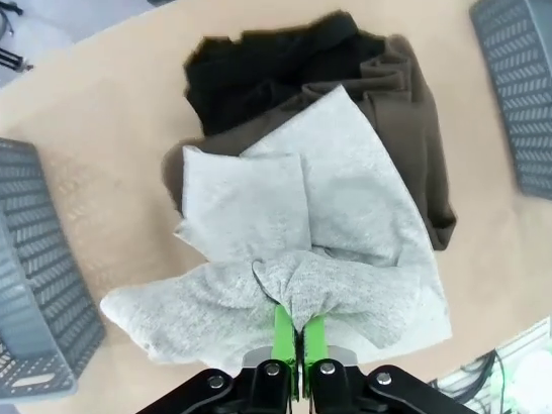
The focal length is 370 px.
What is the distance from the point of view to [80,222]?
1.376 feet

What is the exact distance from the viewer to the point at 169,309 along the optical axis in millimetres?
151

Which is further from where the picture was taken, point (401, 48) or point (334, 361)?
point (401, 48)

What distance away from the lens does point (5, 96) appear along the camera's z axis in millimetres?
389

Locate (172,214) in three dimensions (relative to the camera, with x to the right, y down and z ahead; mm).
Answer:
(-123, 9, 423)

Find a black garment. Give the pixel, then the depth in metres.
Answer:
(257, 64), 0.312 metres

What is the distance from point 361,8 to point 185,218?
32.6 cm

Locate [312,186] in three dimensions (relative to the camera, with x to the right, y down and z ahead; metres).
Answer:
(0.026, -0.014, 0.253)

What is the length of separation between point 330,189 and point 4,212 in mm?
316

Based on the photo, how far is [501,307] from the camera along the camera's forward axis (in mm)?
465

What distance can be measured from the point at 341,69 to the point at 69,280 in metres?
0.387

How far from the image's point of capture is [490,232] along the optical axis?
0.447 metres

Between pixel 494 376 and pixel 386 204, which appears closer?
pixel 386 204

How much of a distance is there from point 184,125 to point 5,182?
216 mm

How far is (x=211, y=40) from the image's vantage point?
33.5cm

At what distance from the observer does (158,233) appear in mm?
426

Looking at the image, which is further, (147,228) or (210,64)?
(147,228)

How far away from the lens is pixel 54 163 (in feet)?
1.334
